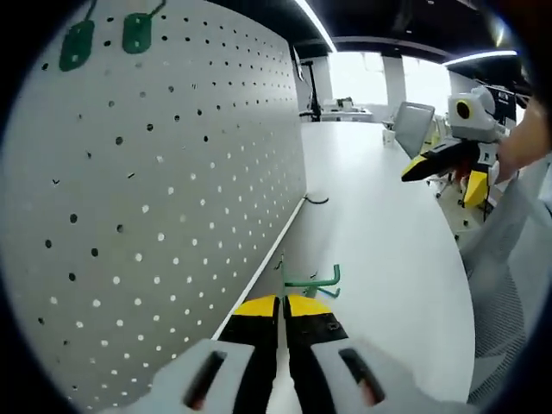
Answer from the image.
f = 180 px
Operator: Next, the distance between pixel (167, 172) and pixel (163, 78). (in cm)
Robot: 7.6
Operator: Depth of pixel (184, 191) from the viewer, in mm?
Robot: 135
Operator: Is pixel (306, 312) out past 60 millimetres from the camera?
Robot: Yes
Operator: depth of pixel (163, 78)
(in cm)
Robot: 9.0
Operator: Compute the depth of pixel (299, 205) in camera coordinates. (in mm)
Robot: 410
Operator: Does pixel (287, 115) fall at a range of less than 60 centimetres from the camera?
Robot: Yes
